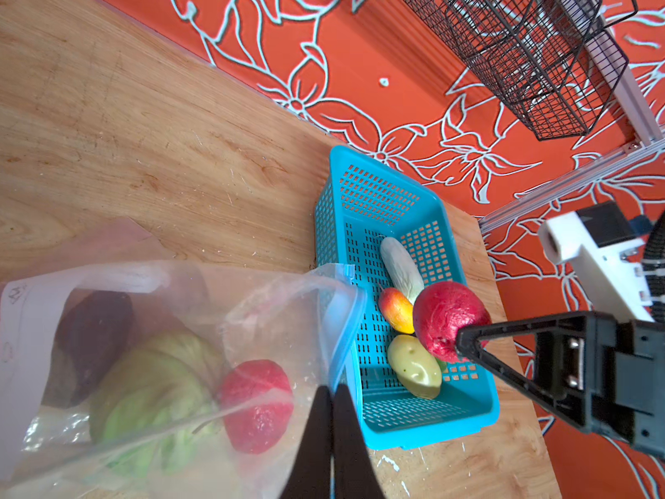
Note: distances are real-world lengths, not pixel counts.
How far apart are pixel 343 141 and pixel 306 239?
0.980ft

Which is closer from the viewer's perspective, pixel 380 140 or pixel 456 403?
pixel 456 403

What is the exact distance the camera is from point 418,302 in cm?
24.1

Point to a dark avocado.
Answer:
(92, 341)

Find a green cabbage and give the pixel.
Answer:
(153, 388)

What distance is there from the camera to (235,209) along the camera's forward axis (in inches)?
15.37

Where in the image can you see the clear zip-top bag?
(140, 302)

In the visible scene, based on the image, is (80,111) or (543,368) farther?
(80,111)

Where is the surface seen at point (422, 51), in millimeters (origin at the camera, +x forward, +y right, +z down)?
(482, 158, -326)

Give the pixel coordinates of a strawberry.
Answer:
(259, 410)

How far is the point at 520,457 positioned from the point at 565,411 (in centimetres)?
51.8

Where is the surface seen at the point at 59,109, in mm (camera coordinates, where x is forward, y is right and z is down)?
(306, -306, -147)

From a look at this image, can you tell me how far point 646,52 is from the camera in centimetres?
47.9

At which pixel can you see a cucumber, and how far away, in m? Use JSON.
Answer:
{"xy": [401, 268], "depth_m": 0.490}

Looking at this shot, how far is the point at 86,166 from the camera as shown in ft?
0.99

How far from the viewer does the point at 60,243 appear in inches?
10.48

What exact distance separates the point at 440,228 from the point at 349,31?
1.153 ft

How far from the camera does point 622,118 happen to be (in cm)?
60.0

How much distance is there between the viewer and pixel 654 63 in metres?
0.50

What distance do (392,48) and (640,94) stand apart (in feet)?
1.60

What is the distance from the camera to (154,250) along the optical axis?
1.023 feet

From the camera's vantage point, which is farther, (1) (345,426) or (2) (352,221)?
(2) (352,221)
